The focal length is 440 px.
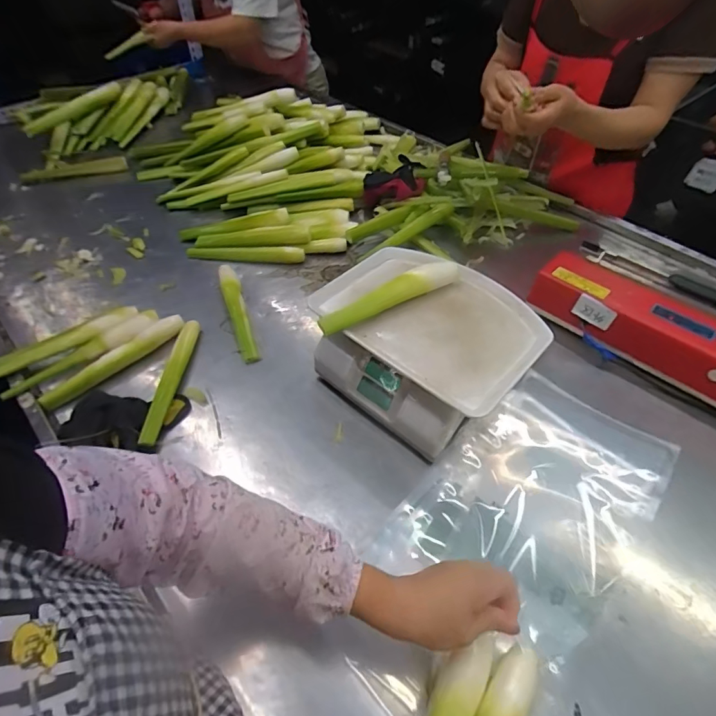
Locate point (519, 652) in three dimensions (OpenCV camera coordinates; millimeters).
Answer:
(146, 266, 399)

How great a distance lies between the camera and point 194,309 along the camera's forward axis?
79.4cm

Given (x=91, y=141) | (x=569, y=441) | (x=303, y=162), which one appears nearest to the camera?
(x=569, y=441)

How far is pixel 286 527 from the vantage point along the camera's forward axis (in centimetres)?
38.9

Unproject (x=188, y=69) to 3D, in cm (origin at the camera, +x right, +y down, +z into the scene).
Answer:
(-59.1, -100.4, 154.1)

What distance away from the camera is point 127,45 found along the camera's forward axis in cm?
117.9

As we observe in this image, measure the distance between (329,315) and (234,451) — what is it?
23.0 centimetres

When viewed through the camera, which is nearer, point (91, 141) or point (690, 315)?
point (690, 315)

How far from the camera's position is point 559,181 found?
3.095ft

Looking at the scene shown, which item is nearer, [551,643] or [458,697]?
[458,697]

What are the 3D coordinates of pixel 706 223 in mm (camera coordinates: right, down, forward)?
(1140, -440, 1449)

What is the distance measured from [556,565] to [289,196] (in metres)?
0.847

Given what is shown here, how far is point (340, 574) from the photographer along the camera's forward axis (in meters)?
0.368

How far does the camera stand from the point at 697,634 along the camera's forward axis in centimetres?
48.2

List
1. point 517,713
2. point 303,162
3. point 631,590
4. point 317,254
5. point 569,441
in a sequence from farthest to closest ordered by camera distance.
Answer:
point 303,162, point 317,254, point 569,441, point 631,590, point 517,713

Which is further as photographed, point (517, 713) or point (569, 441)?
point (569, 441)

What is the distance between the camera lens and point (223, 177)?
3.321 feet

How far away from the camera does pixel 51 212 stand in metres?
1.007

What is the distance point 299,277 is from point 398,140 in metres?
0.555

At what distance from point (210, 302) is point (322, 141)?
54.1 cm

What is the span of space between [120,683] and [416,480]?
421 mm

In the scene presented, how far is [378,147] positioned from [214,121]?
0.412 meters

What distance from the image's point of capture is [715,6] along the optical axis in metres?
0.735
